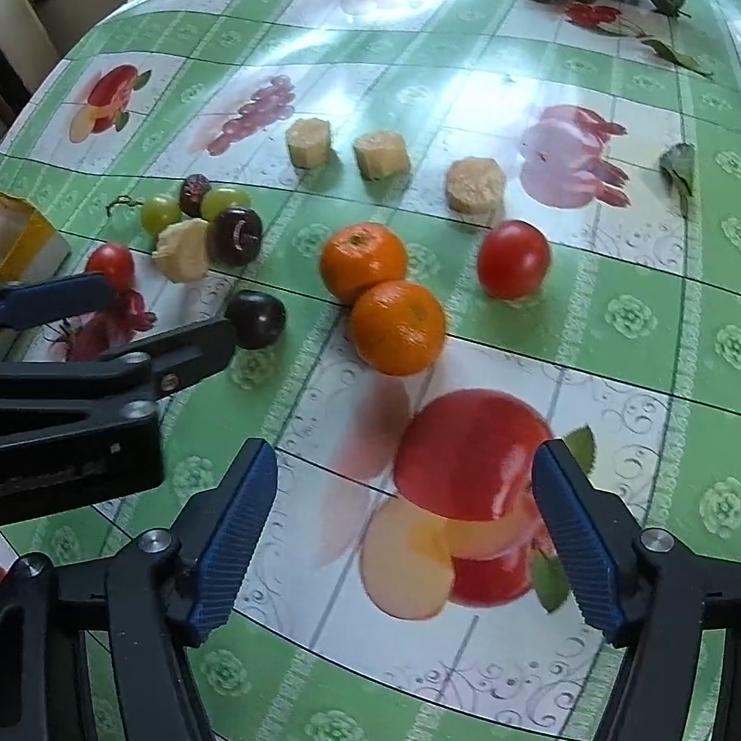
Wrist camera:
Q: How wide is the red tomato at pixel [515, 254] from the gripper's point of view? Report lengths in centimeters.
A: Roughly 2.9 cm.
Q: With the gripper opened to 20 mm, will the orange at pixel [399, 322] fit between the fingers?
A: no
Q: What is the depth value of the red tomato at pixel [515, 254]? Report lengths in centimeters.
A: It's about 17.4 cm away.
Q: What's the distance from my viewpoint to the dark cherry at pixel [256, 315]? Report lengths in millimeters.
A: Its depth is about 188 mm.
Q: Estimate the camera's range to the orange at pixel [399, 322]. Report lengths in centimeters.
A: Close to 16.5 cm.
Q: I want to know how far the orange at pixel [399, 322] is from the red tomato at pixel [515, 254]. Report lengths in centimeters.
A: 5.3 cm
